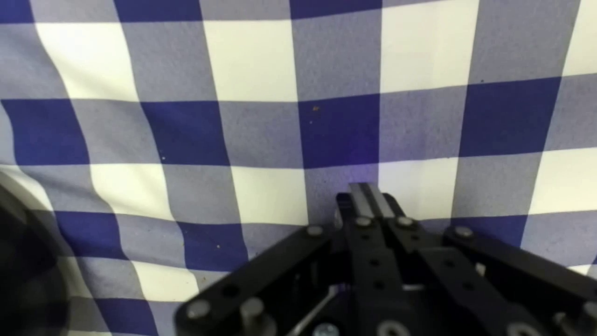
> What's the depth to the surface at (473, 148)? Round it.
~0.19 metres
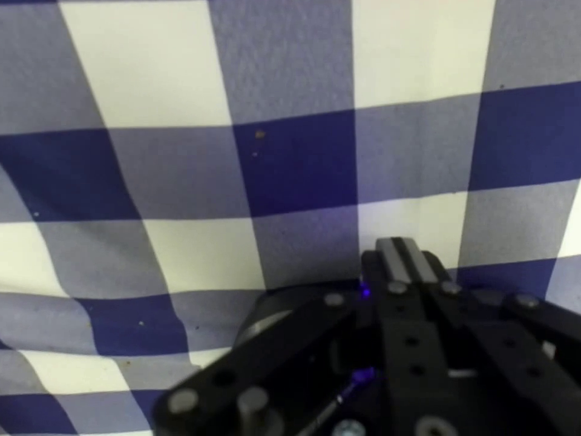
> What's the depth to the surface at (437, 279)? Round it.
~0.14 metres
